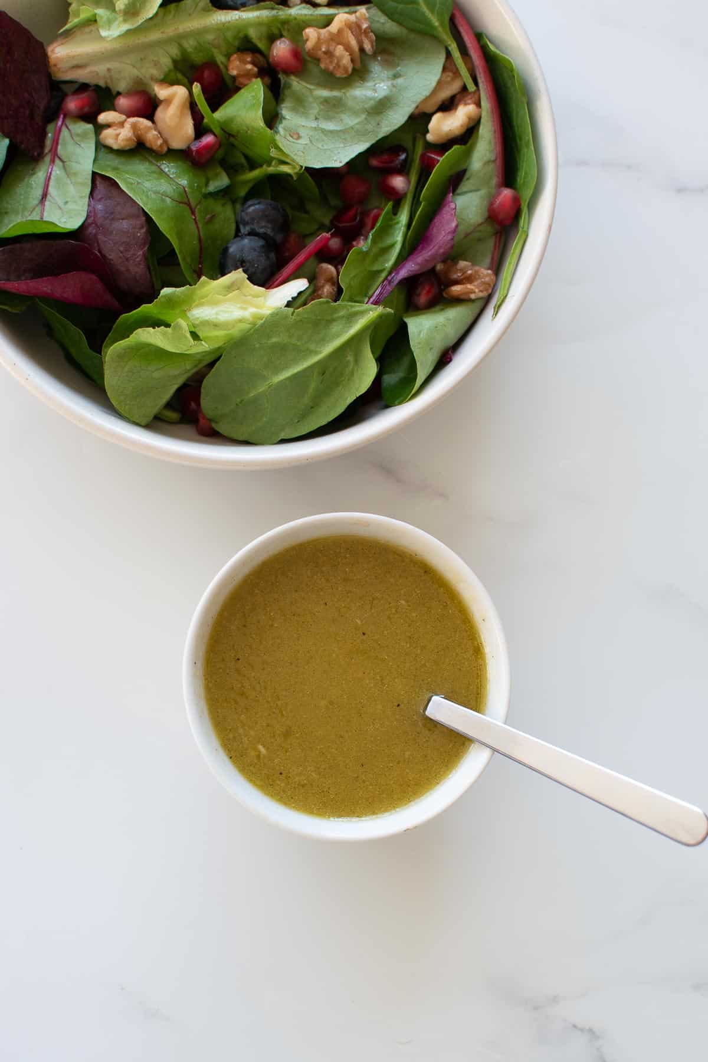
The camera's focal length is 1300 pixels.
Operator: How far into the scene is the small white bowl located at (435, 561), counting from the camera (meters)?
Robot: 0.45
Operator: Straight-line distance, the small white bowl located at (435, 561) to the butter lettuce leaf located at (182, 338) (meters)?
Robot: 0.12
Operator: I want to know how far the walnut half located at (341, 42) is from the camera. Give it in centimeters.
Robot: 44
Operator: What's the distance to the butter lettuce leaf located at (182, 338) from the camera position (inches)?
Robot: 17
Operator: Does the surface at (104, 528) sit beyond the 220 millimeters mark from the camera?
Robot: yes
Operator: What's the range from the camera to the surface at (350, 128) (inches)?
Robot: 18
